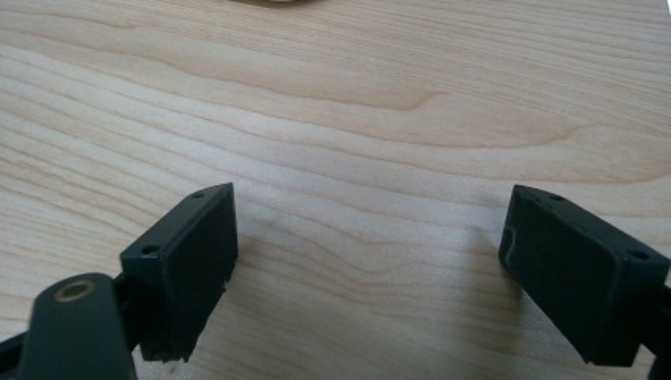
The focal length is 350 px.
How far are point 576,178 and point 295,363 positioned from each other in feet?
0.348

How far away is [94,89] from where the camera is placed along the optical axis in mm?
134

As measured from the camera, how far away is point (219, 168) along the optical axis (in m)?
0.117

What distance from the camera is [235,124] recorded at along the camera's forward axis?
125 mm

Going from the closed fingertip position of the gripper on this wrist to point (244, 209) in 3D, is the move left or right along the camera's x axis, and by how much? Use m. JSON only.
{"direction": "left", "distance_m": 0.038}

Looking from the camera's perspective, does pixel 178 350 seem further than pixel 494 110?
No

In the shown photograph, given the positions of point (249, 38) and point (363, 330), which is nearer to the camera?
point (363, 330)

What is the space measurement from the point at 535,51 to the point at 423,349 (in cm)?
12.6

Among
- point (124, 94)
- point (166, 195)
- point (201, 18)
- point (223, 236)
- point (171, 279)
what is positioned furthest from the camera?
point (201, 18)

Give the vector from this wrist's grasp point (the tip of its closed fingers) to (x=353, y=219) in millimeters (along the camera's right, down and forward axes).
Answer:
(-3, 3, -5)

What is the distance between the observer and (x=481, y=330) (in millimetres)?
93

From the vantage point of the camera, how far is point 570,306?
0.222ft

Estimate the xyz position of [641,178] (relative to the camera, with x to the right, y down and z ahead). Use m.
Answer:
(0.102, -0.004, 0.113)

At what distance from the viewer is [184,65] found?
13.9 cm

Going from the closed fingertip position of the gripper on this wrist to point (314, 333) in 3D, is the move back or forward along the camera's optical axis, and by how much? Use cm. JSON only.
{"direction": "back", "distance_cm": 1.9}

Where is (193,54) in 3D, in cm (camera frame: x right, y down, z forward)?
(-5.9, -5.6, 14.2)

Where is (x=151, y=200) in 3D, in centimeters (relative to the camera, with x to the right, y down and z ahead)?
(-6.0, 0.3, 11.2)

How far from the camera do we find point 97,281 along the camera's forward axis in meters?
0.061

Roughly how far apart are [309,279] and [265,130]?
0.056 meters

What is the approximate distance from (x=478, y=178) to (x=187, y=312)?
94 millimetres

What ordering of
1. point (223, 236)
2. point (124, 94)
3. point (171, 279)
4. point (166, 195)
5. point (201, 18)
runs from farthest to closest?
point (201, 18) → point (124, 94) → point (166, 195) → point (223, 236) → point (171, 279)

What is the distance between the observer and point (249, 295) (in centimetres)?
9.8

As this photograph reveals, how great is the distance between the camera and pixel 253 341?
0.092 meters

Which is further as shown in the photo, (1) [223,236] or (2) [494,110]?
(2) [494,110]

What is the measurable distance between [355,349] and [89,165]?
10.7 centimetres

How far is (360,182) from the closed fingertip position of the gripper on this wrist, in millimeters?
9

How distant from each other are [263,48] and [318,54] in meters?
0.024
